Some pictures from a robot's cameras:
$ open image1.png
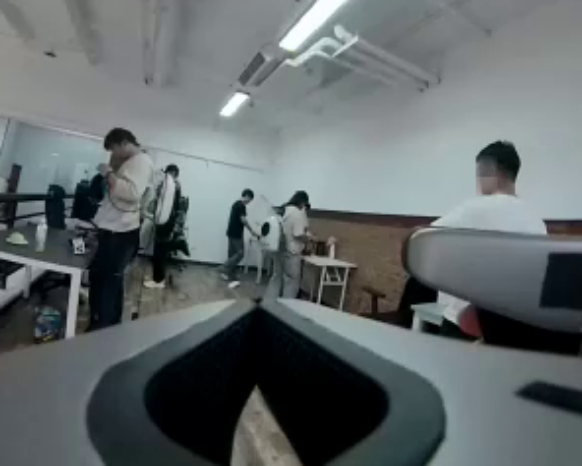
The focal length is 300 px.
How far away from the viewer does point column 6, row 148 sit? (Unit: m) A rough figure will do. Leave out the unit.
4.0
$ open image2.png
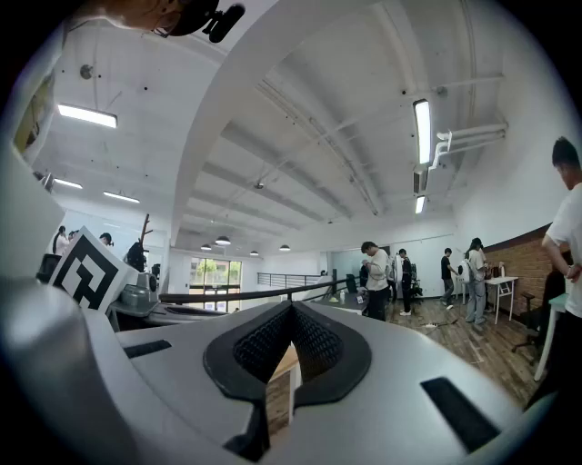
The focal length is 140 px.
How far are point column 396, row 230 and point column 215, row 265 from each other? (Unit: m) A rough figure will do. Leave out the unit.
8.0
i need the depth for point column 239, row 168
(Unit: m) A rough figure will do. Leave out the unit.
3.0
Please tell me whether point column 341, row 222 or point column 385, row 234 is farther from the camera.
point column 341, row 222
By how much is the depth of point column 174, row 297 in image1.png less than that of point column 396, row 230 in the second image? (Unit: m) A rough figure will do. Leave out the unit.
0.8
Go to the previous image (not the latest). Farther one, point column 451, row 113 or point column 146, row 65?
point column 146, row 65
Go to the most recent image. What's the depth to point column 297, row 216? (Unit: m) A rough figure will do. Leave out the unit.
5.8
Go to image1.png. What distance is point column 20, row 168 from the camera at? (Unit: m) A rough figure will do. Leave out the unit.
4.1
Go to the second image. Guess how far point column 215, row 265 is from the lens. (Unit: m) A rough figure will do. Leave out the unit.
5.9
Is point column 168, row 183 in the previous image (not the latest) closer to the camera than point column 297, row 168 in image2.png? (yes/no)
Yes
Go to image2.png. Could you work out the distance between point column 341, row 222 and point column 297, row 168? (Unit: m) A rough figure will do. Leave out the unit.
3.8
